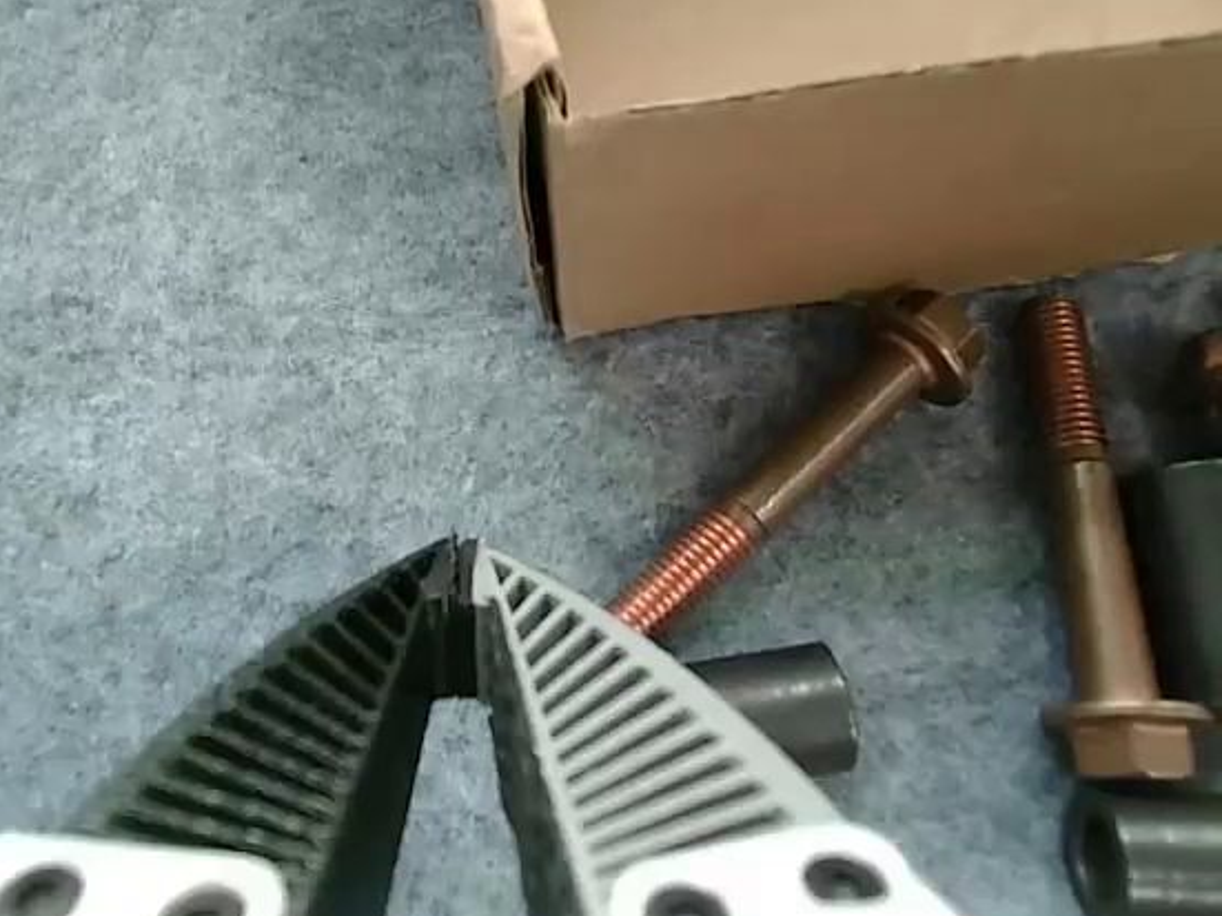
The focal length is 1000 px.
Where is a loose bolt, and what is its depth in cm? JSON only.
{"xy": [812, 458], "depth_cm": 14.6}
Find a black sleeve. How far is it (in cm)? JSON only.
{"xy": [783, 704], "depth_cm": 13.0}
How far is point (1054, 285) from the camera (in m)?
0.161
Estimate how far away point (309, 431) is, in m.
0.163
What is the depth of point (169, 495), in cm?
16.1
